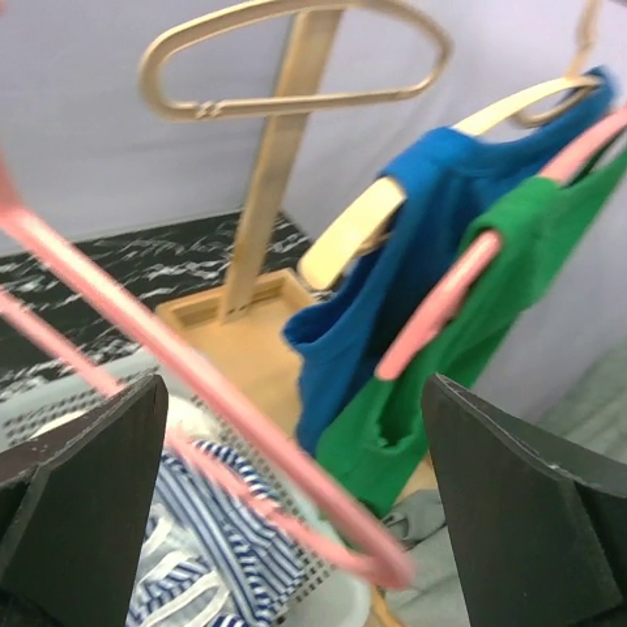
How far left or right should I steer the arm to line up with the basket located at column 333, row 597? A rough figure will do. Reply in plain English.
About 4 cm right, I think.
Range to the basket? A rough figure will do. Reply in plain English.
Estimated at 48 cm.
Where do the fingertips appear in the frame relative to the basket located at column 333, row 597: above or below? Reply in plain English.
The fingertips appear above the basket located at column 333, row 597 in the frame.
